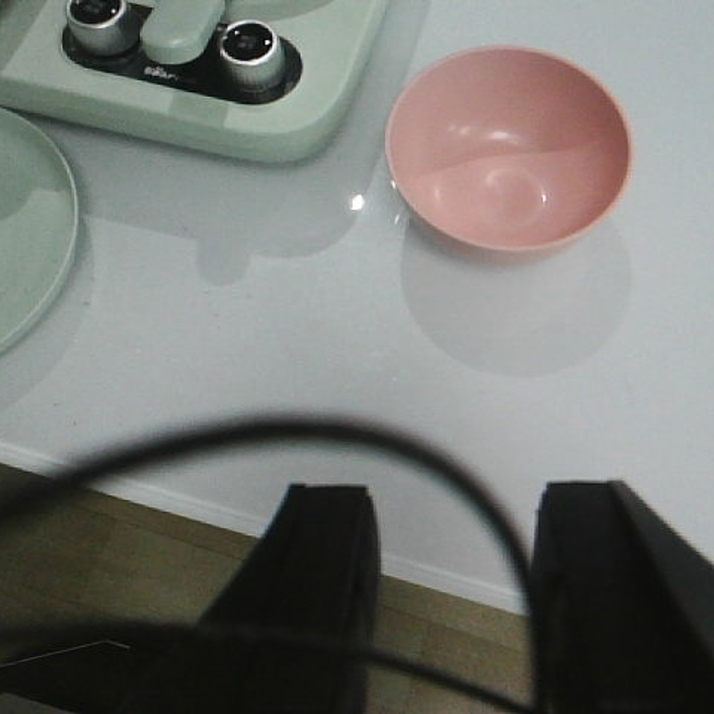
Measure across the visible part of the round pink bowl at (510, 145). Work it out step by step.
Real size ≈ 13.3 cm
Opposite edges: (387, 148), (629, 148)
Size in pixels = 629 - 387 = 242 px
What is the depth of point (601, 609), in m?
0.08
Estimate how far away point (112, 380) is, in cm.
39.7
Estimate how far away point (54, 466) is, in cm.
37.9
